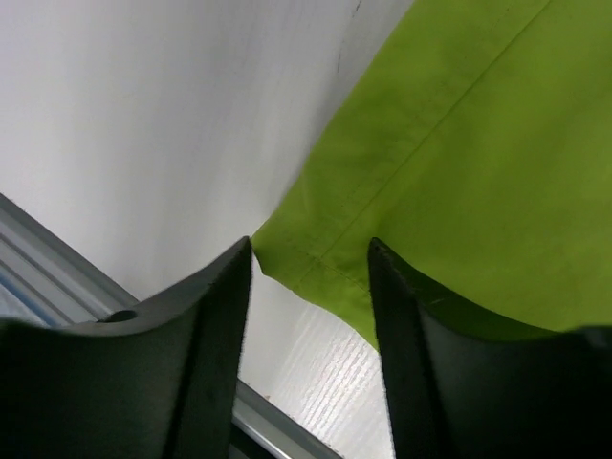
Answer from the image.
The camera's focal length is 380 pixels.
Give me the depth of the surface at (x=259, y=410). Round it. 21 cm
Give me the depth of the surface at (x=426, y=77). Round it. 13 cm
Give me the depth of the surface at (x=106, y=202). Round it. 22 cm
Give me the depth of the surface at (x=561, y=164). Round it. 12 cm
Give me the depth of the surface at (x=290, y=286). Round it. 17 cm
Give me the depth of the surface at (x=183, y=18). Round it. 17 cm
